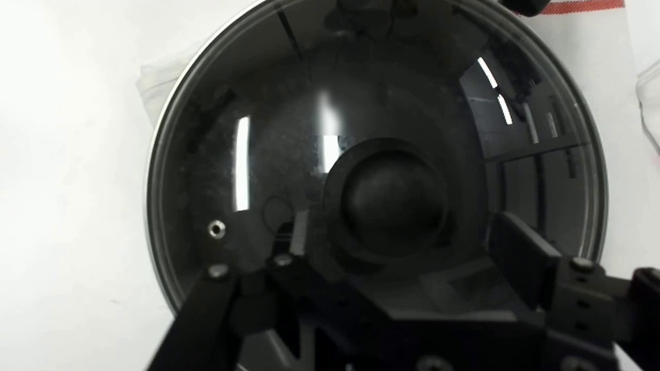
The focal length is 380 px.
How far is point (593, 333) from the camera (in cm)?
8.5
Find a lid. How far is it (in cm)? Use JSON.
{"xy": [377, 120], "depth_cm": 28.6}
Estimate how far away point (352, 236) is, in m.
0.26
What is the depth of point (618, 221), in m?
0.32
